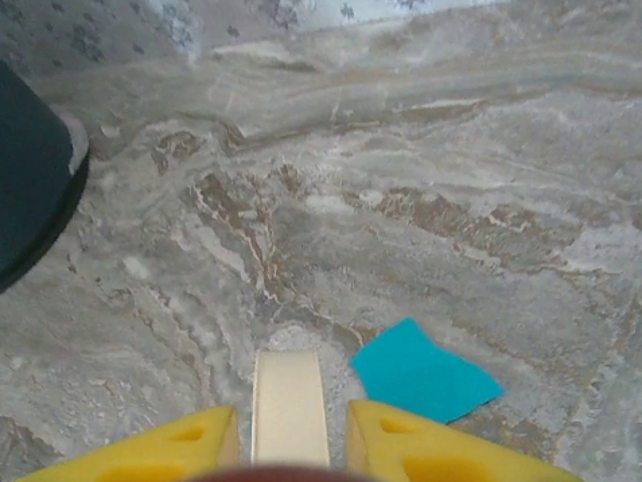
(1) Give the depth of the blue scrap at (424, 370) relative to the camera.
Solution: I'd estimate 294 mm.
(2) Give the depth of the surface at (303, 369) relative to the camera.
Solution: I'd estimate 113 mm.
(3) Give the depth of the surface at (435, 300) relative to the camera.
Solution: I'd estimate 315 mm.
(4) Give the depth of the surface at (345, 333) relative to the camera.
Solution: I'd estimate 320 mm.
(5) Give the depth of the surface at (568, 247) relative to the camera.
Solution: I'd estimate 308 mm.
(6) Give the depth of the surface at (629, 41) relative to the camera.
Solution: I'd estimate 372 mm.
